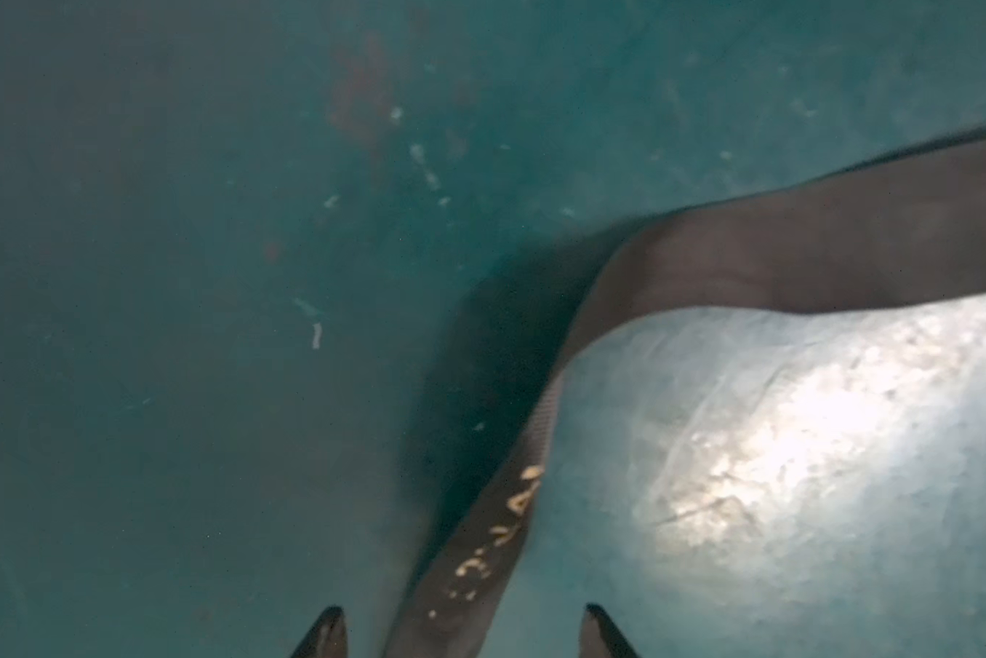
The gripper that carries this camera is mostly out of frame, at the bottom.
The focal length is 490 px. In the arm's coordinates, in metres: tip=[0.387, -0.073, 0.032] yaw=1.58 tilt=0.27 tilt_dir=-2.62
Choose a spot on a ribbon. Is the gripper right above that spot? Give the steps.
Ribbon: at (830, 250)
Going straight down, the gripper lands at: (469, 578)
Gap right in the image ≈ 0.069 m
Gap up in the image ≈ 0.069 m
Image right, in the arm's axes = (cos(yaw), sin(yaw)) = (cos(1.58), sin(1.58)) = (-0.009, 1.000)
Image up, in the arm's axes = (-sin(yaw), cos(yaw)) = (-1.000, -0.009)
Move = gap right × image right + gap up × image up = 0.069 × (-0.009, 1.000) + 0.069 × (-1.000, -0.009) = (-0.070, 0.068) m
Goal = tip + move = (0.387, -0.073) + (-0.070, 0.068) = (0.317, -0.005) m
Distance to move = √((-0.070)² + 0.068²) = 0.098 m
Lined up (within 0.02 m)? 0.098 ≥ 0.02, so no
